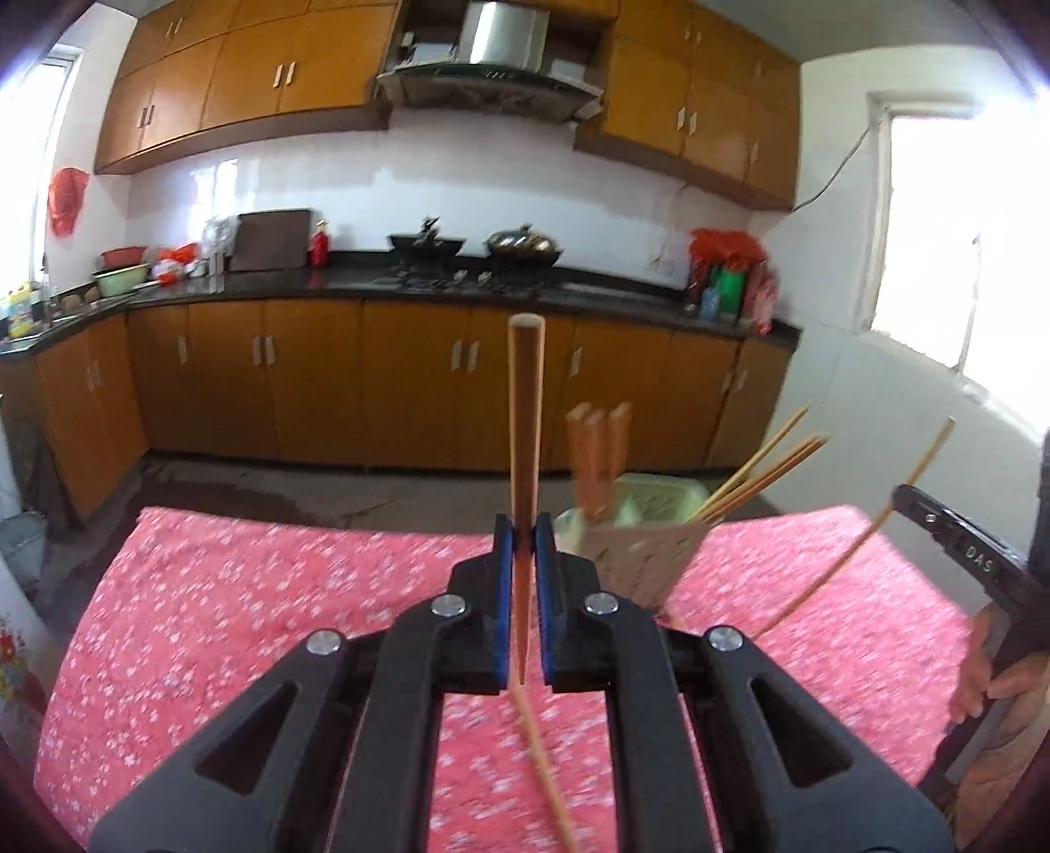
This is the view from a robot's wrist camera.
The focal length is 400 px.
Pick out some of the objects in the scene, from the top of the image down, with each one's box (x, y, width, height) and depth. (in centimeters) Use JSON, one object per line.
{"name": "dark cutting board", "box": [229, 209, 83, 63], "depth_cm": 149.1}
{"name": "red bottle", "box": [309, 220, 21, 48], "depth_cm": 154.7}
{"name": "red plastic bag", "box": [689, 228, 78, 42], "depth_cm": 174.0}
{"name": "black wok", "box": [388, 234, 77, 28], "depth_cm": 137.8}
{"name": "black wok", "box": [487, 247, 75, 24], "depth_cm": 152.9}
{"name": "gas stove", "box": [376, 262, 177, 37], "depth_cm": 145.1}
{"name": "light green plastic basket", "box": [555, 474, 159, 136], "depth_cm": 33.0}

